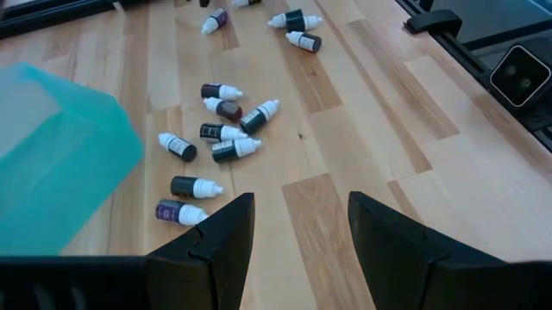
Q: tcp to the green tray @ <52, 155> along the approach axis, how far
A: about 20 cm
Q: If I wanted my jaws lined up with the green tray @ <52, 155>, how far would I slide sideways?
A: left by 27 cm
